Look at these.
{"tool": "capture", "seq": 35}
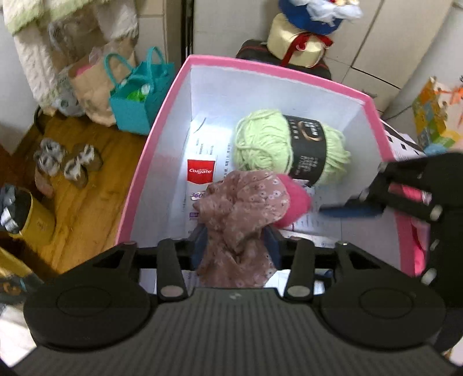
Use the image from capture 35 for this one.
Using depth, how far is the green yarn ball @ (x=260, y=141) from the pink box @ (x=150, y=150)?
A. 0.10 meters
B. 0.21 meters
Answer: A. 0.10 meters
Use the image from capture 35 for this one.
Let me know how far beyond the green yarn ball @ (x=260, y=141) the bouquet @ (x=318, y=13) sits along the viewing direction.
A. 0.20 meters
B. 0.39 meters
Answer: A. 0.20 meters
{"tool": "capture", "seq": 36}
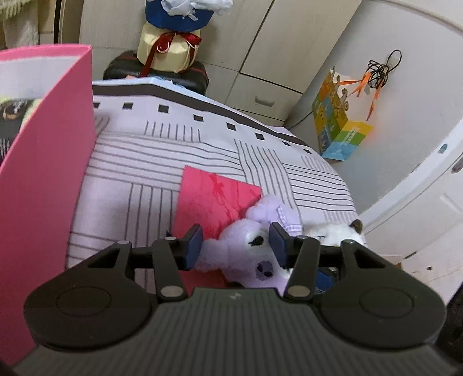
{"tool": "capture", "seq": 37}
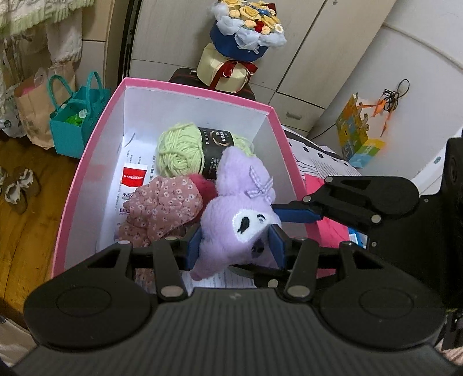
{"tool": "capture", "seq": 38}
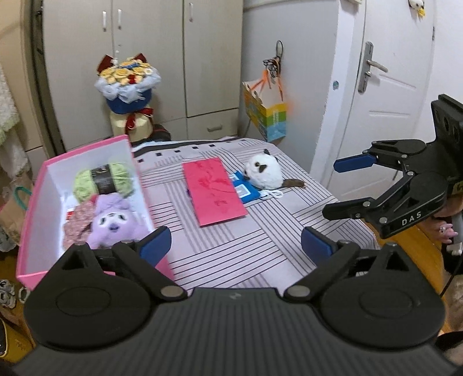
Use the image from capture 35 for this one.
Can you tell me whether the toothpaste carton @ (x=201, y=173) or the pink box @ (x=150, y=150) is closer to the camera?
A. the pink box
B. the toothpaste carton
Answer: A. the pink box
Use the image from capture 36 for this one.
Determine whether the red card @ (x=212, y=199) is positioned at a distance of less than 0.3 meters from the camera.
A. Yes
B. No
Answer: A. Yes
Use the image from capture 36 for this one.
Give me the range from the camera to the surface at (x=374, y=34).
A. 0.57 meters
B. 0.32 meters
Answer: A. 0.57 meters
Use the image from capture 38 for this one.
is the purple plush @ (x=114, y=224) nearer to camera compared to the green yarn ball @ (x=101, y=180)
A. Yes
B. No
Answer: A. Yes
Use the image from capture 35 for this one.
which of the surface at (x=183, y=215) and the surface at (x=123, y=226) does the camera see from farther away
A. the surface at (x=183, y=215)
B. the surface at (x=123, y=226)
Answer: A. the surface at (x=183, y=215)
